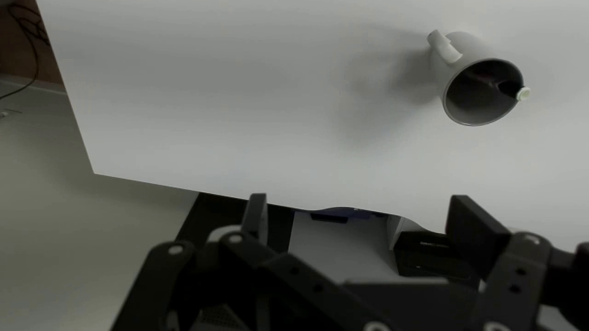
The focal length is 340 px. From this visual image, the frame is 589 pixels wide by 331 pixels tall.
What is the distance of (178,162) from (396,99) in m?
0.43

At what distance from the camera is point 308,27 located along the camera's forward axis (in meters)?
0.49

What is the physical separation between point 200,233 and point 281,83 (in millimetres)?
599

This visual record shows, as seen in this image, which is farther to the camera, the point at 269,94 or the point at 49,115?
the point at 49,115

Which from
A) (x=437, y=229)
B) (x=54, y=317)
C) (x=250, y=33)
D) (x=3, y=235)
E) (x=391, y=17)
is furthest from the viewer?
(x=3, y=235)

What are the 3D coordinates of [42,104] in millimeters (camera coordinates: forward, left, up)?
(1362, 1025, 255)

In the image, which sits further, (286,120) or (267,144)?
(267,144)

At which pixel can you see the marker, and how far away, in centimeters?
(509, 89), 37.5 centimeters

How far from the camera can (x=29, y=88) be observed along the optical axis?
143.2cm

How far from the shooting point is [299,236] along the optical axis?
1053mm

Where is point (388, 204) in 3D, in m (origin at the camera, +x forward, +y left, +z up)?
(0.684, -0.187, -0.075)

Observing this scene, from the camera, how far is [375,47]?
1.617 ft

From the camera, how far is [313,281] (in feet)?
0.29

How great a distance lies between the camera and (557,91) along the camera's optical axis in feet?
1.65

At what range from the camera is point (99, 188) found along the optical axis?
3.545 feet

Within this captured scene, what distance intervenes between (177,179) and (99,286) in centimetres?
38.9

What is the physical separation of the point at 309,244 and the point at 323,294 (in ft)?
3.21

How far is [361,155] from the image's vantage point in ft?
2.02
